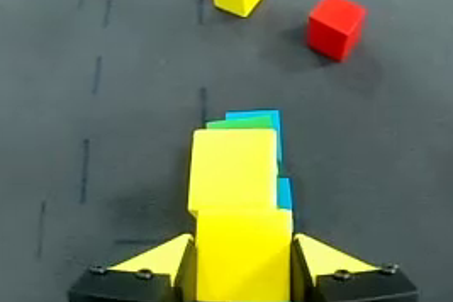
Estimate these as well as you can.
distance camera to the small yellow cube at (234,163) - 12.4 cm
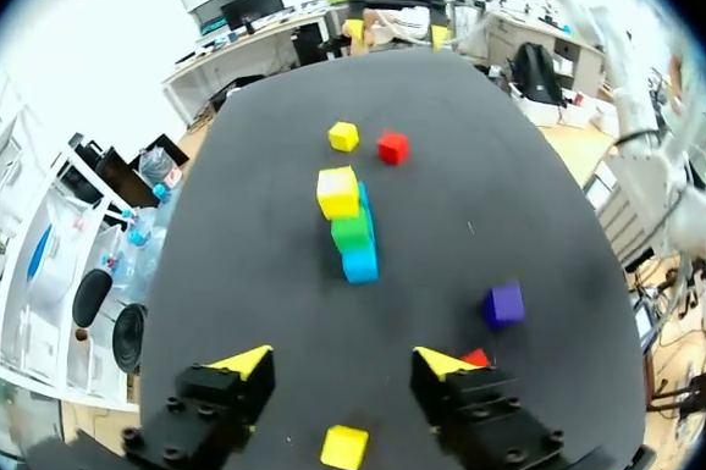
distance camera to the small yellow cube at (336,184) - 21.4 cm
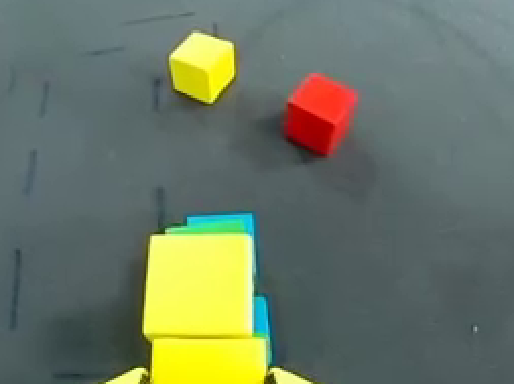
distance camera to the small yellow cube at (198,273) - 12.1 cm
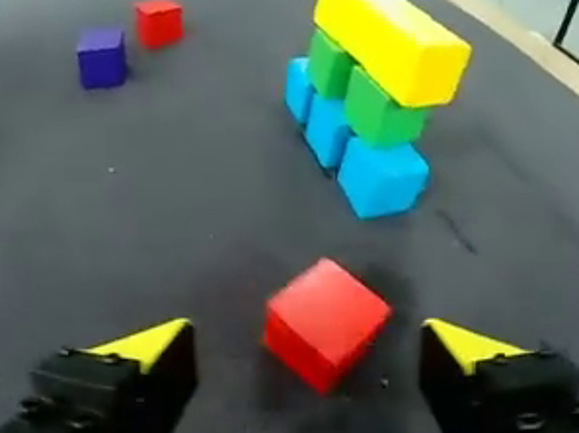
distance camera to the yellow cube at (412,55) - 15.8 cm
